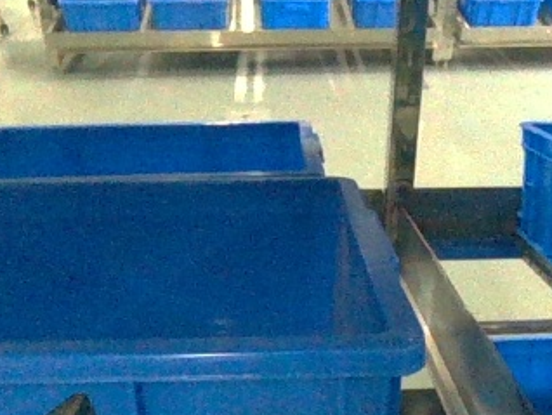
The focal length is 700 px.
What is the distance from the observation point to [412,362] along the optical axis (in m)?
0.313

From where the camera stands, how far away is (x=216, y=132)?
3.096 ft

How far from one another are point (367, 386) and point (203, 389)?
7.7 centimetres

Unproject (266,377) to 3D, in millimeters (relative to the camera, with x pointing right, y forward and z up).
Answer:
(-4, 311, -76)

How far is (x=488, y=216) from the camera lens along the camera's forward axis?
3.295 ft

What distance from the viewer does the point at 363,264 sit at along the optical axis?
43.5cm

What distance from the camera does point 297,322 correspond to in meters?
0.653

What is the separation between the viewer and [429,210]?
100.6 cm

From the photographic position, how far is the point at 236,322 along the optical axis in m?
0.659

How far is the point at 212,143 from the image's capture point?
0.944 m

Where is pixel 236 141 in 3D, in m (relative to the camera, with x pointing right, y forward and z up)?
(-0.050, 0.941, 0.086)
